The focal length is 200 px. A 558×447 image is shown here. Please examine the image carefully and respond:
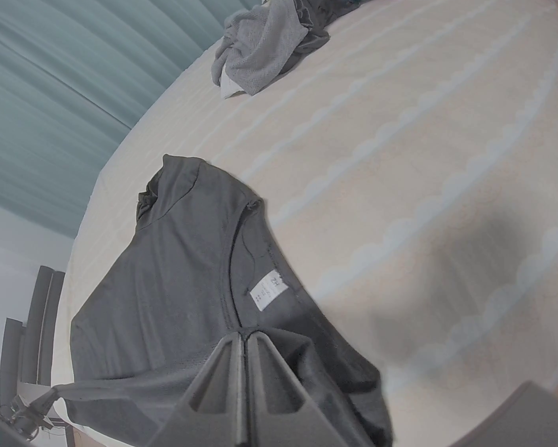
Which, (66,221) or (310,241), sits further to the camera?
(66,221)

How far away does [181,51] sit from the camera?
0.996 metres

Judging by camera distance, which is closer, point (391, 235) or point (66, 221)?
point (391, 235)

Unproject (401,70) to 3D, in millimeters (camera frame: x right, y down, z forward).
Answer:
(144, -168, 187)

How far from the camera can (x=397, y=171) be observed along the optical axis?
0.154 metres

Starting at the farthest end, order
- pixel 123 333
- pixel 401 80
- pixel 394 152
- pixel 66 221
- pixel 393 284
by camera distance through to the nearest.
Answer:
pixel 66 221 > pixel 123 333 > pixel 401 80 > pixel 394 152 > pixel 393 284

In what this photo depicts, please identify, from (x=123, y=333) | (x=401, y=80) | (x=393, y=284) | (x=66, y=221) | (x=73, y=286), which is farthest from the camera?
(x=66, y=221)

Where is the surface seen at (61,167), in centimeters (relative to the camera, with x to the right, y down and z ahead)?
(-186.6, -51.8, 113.1)

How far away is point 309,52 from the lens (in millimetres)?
291

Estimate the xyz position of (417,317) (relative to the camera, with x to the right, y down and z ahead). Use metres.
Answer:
(0.087, 0.056, 0.110)

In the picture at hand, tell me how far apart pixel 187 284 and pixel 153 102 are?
1.541 meters

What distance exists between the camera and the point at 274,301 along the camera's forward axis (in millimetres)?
155

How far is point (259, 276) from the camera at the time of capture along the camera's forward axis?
17.2cm

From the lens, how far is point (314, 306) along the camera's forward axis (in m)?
0.143

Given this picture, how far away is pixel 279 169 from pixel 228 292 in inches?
5.24

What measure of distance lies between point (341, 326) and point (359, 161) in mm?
132

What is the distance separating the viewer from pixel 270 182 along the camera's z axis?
213mm

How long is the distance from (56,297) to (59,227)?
86.2 cm

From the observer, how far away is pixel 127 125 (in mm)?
1185

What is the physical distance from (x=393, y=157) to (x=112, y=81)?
167.6cm

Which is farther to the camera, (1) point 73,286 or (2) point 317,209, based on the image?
(1) point 73,286

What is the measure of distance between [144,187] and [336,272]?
43.8 centimetres

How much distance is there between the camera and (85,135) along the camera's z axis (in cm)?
107.5
